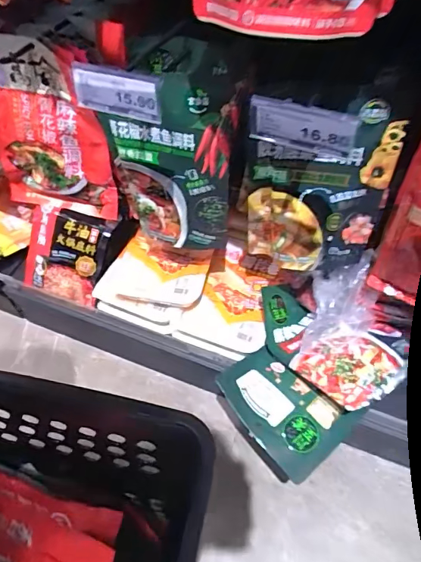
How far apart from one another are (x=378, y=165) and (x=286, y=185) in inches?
4.58

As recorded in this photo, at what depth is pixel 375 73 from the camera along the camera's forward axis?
1.715ft

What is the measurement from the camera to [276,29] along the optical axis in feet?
1.228

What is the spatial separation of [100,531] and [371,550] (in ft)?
1.587

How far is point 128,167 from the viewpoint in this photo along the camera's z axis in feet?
2.091

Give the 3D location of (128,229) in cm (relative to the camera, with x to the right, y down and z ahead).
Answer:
(-14.5, -9.2, 79.3)

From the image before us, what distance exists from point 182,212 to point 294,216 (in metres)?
0.159

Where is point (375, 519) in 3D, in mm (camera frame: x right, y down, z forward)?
(273, 396, 742)

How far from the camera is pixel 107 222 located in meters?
0.794

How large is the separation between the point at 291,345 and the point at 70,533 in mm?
417

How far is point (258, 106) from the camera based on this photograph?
42.6 cm

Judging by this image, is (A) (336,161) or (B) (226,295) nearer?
(A) (336,161)

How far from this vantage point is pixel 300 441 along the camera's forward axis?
2.086ft

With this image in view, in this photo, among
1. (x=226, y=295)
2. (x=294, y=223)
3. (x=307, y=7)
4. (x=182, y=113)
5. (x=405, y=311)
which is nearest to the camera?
(x=307, y=7)

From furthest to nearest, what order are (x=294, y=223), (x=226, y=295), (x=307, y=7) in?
(x=226, y=295) > (x=294, y=223) > (x=307, y=7)

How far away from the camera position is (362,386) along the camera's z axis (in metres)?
0.628

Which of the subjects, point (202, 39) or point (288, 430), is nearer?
point (202, 39)

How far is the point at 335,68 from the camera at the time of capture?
51.5 cm

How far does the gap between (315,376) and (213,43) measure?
476 mm

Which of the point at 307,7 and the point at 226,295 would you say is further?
the point at 226,295

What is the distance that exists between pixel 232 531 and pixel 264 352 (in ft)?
1.008

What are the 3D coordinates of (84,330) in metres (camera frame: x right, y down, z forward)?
(-0.250, 0.099, 0.890)

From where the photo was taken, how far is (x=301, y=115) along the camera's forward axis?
0.413 m
